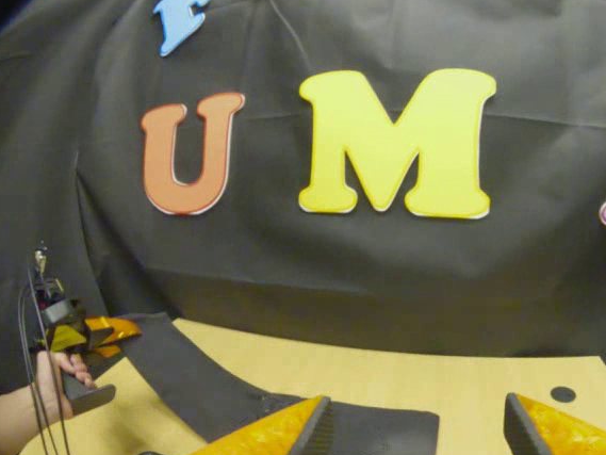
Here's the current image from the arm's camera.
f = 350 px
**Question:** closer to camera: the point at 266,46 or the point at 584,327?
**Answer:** the point at 584,327

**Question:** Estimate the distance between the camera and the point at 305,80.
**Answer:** 66.2 centimeters

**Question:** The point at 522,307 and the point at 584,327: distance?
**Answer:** 16.3 centimeters

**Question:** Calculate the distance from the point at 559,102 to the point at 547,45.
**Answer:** 14.1 centimeters

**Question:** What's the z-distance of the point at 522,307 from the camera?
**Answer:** 56.0 centimeters

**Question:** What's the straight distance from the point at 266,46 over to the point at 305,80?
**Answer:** 16.1 centimeters

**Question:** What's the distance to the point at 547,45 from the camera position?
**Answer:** 43.2 centimeters

